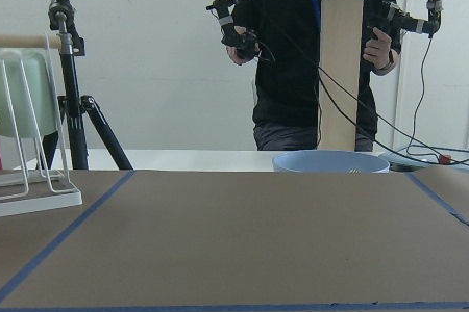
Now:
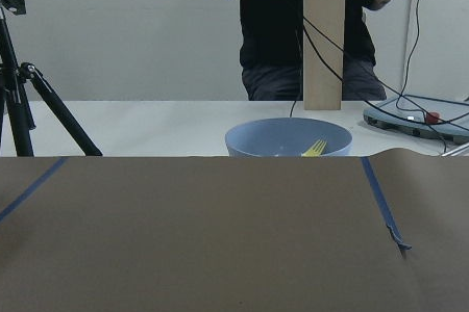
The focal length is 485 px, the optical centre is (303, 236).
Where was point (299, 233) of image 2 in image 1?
[375, 217]
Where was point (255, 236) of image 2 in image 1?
[337, 219]
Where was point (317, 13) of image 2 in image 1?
[334, 69]
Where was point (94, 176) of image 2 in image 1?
[167, 182]
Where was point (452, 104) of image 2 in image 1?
[458, 151]
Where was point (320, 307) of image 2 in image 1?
[419, 261]
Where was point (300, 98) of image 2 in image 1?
[314, 148]
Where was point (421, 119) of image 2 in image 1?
[435, 160]
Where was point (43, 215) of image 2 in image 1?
[134, 206]
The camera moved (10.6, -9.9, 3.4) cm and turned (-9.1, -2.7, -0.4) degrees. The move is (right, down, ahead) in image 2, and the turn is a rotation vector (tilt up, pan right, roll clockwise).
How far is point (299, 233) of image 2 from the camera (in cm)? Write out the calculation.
In image 1: (375, 217)
Lens distortion: small
Without the rotation = (375, 217) rotated by (9.1, 2.7, 0.4) degrees = (401, 139)
Shift in x = 401 - 299 = 102 px
Pixels from centre = 401 - 303 = 98 px
Depth = (focal length * move right - pixels from centre * move ahead) / shift = (485 * 10.6 - 98 * 3.4) / 102 = (5141 - 333.2) / 102 = 4807.8 / 102 = 47.1 cm
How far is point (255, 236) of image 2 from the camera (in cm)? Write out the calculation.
In image 1: (337, 219)
Lens distortion: small
Without the rotation = (337, 219) rotated by (9.1, 2.7, 0.4) degrees = (361, 141)
Shift in x = 361 - 255 = 106 px
Pixels from centre = 361 - 303 = 58 px
Depth = (focal length * move right - pixels from centre * move ahead) / shift = (485 * 10.6 - 58 * 3.4) / 106 = (5141 - 197.2) / 106 = 4943.8 / 106 = 46.6 cm
